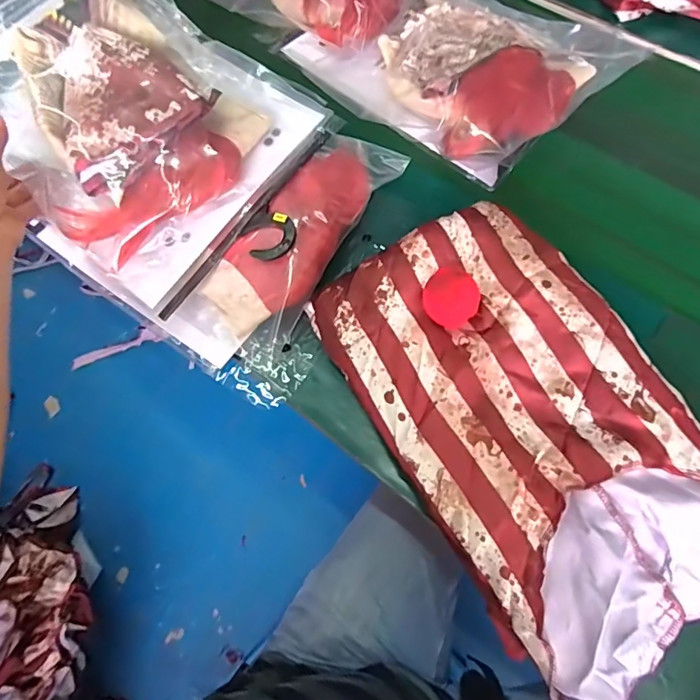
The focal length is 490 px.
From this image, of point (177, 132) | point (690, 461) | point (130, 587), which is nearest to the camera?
point (690, 461)

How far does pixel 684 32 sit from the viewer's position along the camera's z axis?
2.339 feet

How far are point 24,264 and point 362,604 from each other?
141.9 centimetres

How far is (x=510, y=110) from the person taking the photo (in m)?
0.526

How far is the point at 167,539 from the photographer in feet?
3.903

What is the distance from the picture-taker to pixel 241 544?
1.178m

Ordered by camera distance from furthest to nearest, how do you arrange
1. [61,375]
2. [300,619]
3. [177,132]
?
[61,375]
[300,619]
[177,132]

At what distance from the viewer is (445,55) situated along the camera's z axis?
0.601 meters

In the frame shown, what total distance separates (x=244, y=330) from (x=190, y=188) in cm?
15.7

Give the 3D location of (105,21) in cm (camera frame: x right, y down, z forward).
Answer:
(-28.1, -37.8, 53.1)

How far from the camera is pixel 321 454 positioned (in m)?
1.229

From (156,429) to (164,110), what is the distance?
3.195 ft

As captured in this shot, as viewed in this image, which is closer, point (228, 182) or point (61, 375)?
point (228, 182)

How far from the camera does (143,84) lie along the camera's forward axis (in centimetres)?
49.5

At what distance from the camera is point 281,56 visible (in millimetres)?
708

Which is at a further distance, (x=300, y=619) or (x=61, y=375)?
(x=61, y=375)

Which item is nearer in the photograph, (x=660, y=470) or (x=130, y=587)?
(x=660, y=470)

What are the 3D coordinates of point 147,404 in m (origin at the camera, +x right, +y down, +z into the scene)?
(-0.533, 0.135, 1.322)

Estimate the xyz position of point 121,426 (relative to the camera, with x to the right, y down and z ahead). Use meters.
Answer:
(-0.590, 0.190, 1.305)

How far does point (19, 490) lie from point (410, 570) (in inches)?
41.63

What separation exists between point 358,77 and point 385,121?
10.1 centimetres

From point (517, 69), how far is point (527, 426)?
0.395 metres

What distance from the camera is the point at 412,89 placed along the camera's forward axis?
23.32 inches
